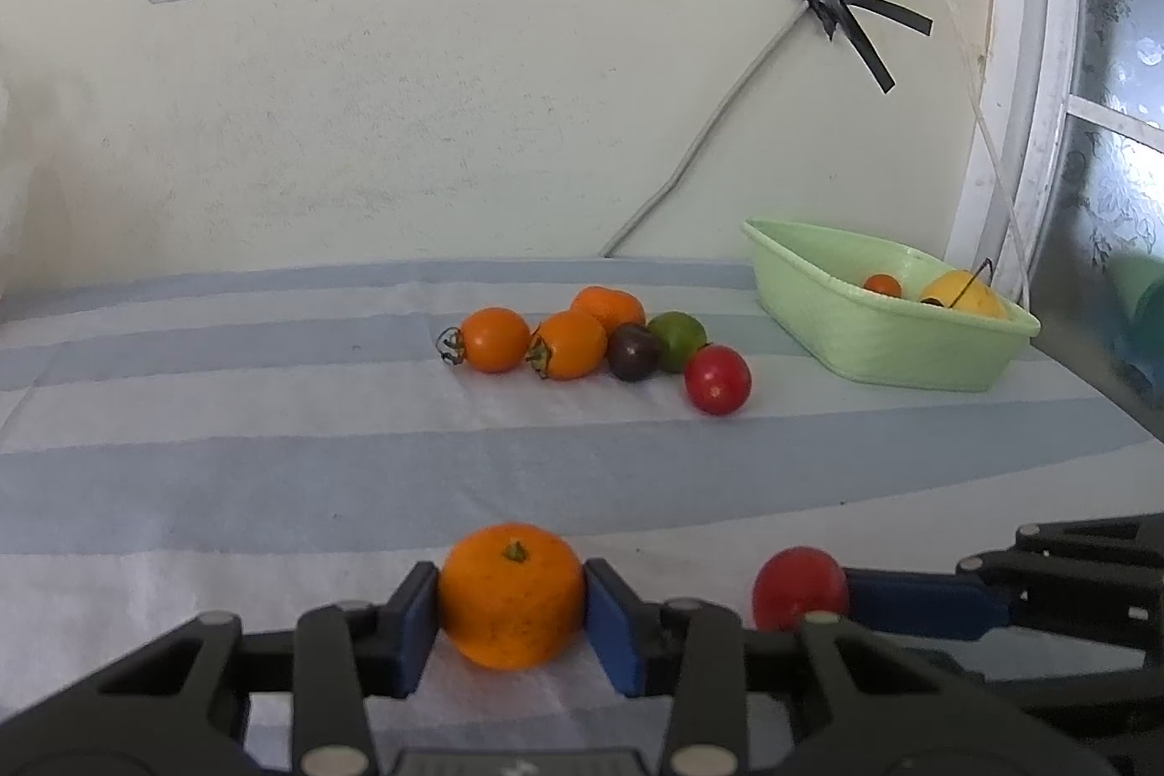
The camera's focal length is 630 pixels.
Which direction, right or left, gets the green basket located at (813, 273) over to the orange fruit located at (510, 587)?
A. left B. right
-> A. left
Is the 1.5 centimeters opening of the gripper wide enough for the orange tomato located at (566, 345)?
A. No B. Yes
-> A. No
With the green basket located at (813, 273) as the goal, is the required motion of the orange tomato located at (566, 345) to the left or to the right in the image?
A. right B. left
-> A. right
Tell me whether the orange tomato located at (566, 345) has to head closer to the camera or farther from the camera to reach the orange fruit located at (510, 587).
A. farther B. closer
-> B. closer
